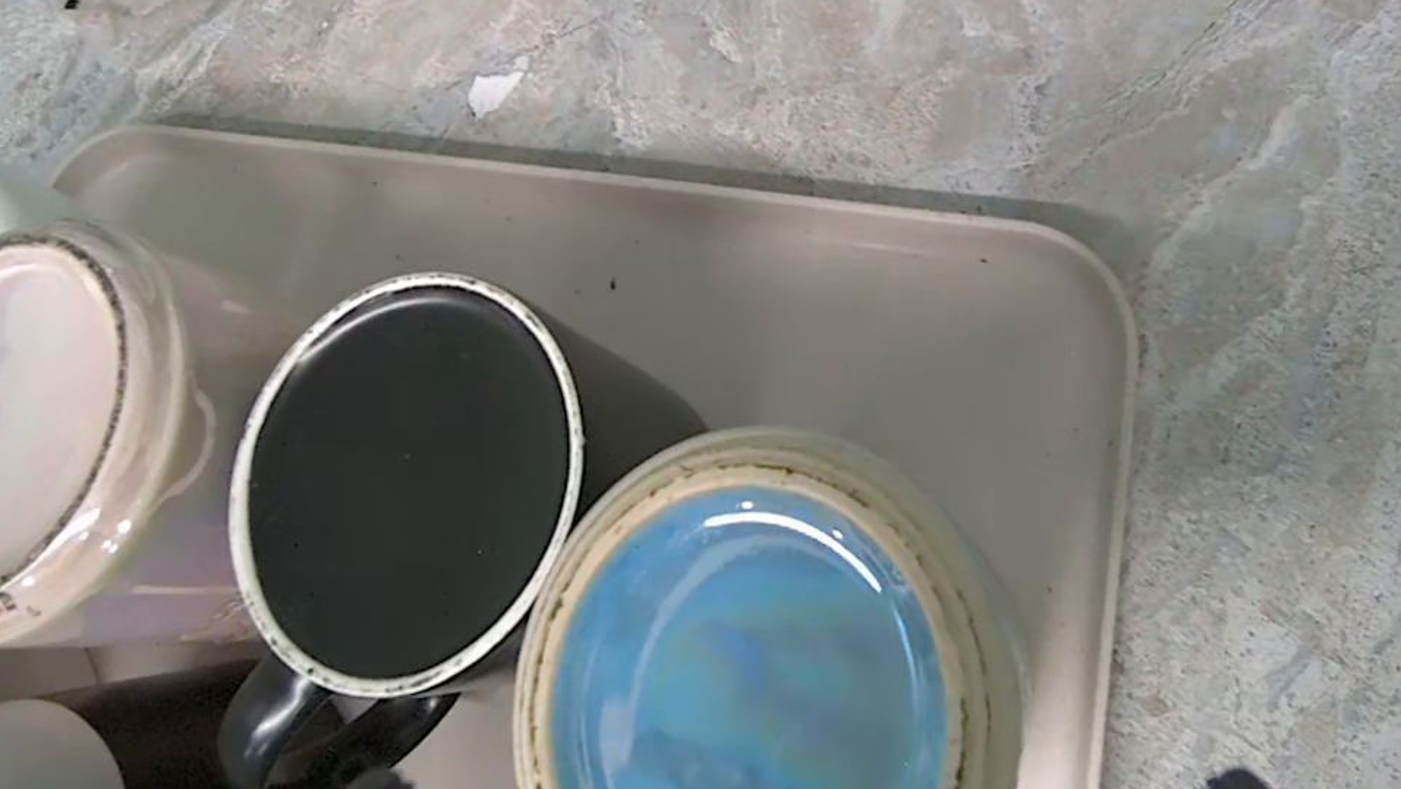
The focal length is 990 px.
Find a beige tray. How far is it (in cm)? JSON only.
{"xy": [929, 333], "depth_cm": 28.8}
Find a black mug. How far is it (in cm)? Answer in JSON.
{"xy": [441, 431], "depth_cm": 20.8}
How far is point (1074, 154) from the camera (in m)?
0.299
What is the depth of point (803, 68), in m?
0.328
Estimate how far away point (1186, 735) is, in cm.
24.6
